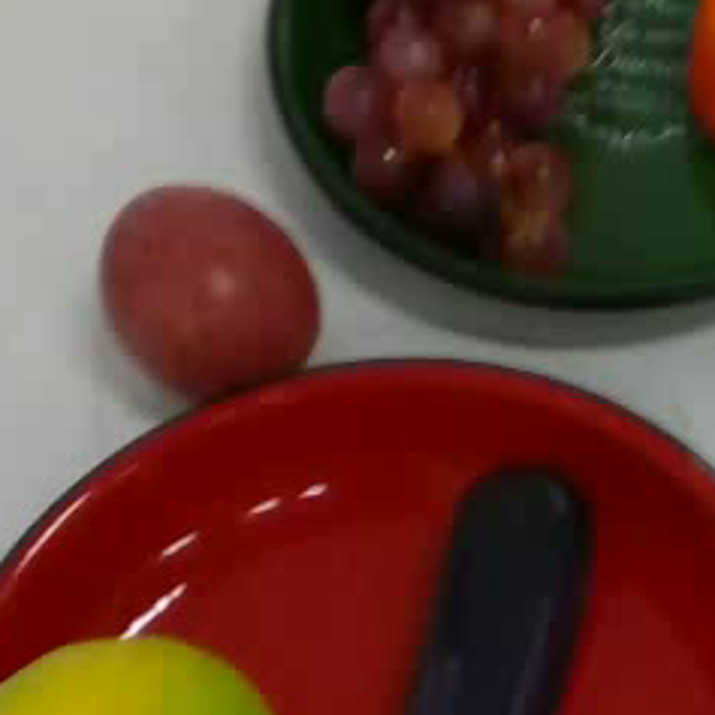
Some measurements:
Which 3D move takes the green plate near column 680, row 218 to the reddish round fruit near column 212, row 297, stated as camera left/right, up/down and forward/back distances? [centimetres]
13.4 left, then 3.4 down, then 5.8 back

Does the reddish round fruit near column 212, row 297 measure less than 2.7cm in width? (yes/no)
No

